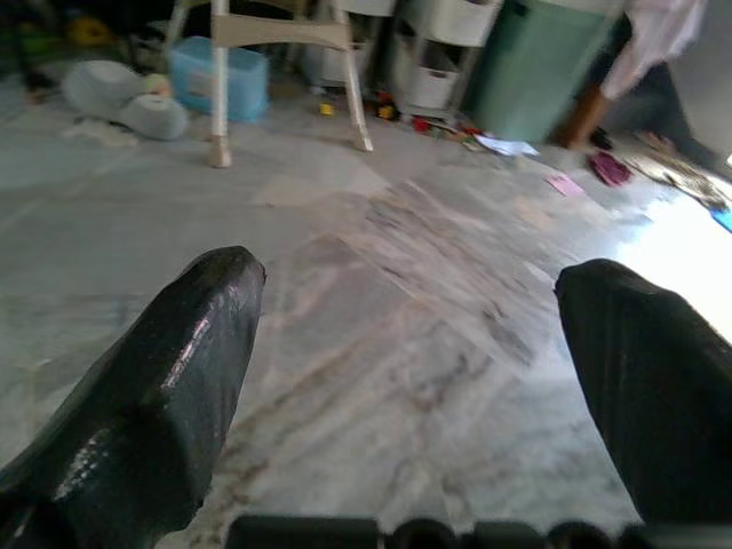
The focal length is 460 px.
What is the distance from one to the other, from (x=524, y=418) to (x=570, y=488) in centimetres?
15.5

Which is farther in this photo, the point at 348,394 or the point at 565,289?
the point at 348,394

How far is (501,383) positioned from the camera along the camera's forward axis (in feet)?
3.434

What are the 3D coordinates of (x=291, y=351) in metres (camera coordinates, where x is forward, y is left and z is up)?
(0.977, 0.154, -0.168)

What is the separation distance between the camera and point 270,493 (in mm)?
781

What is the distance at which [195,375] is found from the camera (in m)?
0.066

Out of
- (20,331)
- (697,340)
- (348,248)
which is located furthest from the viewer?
(348,248)

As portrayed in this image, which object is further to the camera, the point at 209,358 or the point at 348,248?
the point at 348,248

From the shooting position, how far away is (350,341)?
3.380 feet

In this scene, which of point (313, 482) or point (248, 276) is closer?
point (248, 276)

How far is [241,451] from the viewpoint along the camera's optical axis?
2.685 feet

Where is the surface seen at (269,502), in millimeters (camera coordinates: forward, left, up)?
(771, 157, -384)

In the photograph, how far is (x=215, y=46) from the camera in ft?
4.205

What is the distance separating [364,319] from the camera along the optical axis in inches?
42.76

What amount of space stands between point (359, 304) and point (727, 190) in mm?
2011

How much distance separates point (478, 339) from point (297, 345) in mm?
441

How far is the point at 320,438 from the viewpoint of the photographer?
0.863 m

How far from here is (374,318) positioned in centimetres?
109.6

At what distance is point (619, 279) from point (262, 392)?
88.1cm

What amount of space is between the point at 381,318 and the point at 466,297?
10.19 inches

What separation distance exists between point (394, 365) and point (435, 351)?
115 millimetres

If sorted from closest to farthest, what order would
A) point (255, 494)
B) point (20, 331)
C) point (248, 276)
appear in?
point (248, 276) → point (255, 494) → point (20, 331)

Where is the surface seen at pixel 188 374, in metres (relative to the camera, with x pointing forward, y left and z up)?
(0.064, 0.024, -0.014)
